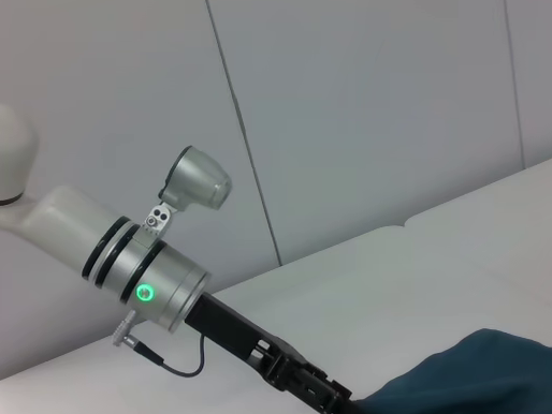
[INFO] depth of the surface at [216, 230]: 81 centimeters
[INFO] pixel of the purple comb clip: No purple comb clip in this image
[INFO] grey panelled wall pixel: [361, 91]
